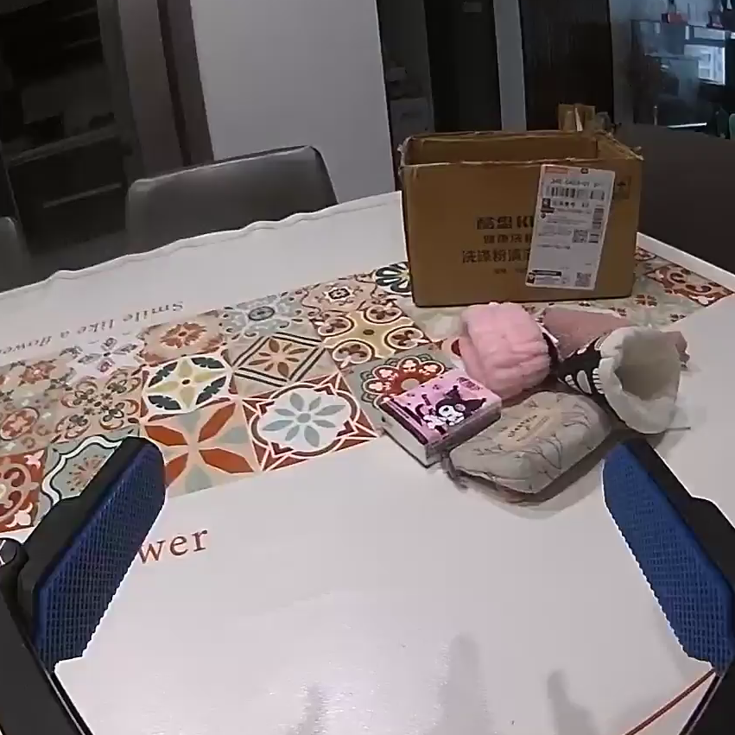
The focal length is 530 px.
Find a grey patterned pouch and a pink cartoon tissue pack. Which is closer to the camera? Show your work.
Grey patterned pouch: pixel (546, 434), depth: about 31.5 cm
Pink cartoon tissue pack: pixel (445, 411), depth: about 35.4 cm
Comparison: 31.5 < 35.4
Closer: grey patterned pouch
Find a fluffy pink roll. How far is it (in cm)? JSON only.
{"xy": [503, 345], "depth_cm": 38.0}
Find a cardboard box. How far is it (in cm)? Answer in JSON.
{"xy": [469, 188], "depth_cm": 48.1}
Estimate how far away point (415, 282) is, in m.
0.533
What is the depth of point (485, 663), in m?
0.210
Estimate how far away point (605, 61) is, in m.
2.775
